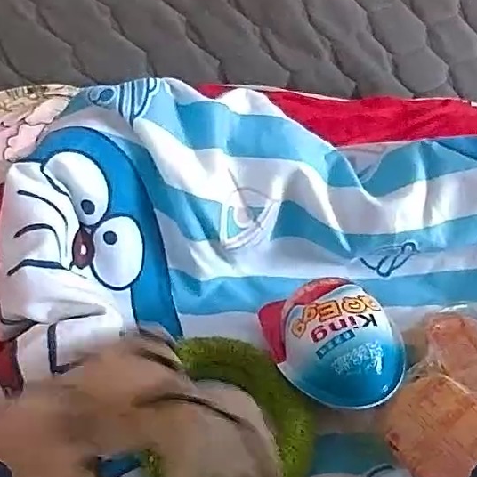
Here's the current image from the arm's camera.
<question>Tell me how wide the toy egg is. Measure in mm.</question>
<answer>About 57 mm.</answer>
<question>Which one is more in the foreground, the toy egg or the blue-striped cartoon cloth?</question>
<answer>The toy egg.</answer>
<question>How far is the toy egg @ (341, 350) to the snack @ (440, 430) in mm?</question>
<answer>About 47 mm.</answer>
